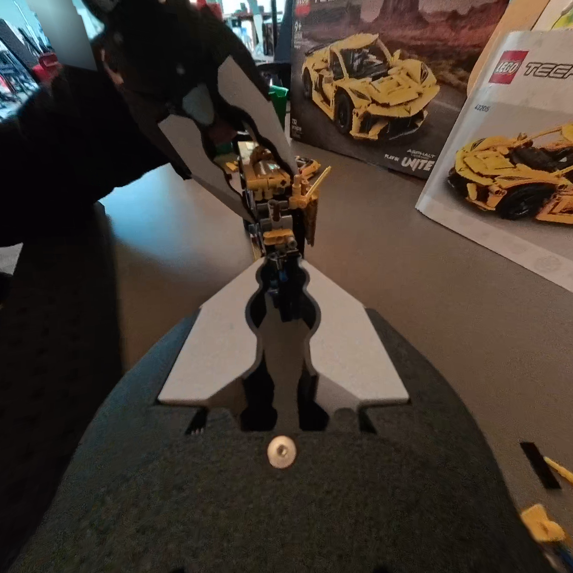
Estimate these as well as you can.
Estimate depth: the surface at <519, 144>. 257 millimeters
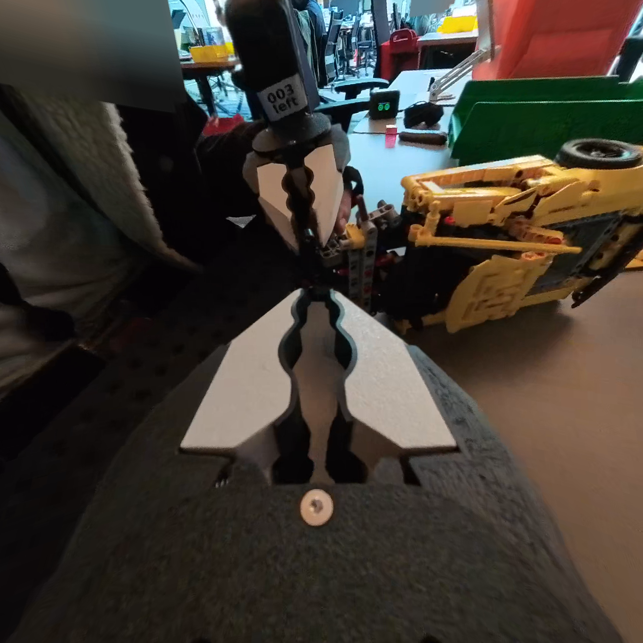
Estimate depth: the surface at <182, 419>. 70 millimeters
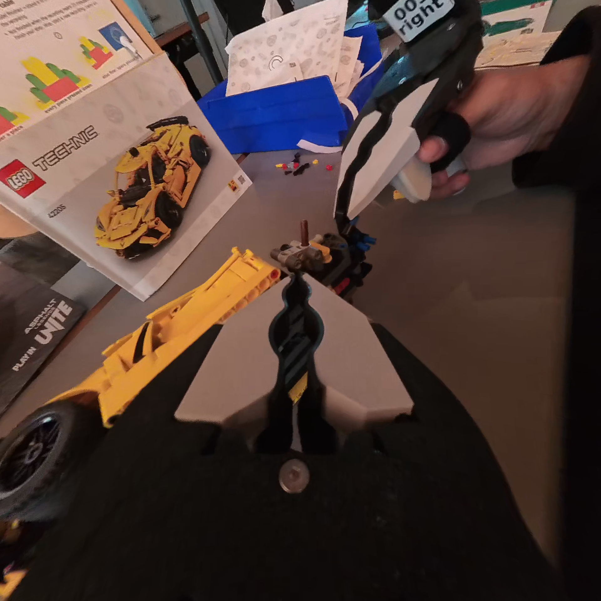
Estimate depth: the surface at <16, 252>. 2117 millimeters
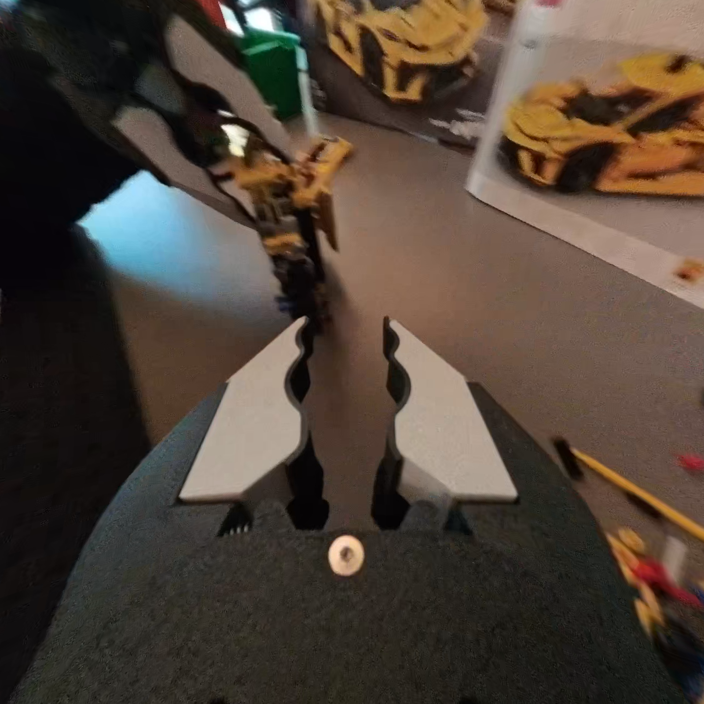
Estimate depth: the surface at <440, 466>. 68 millimeters
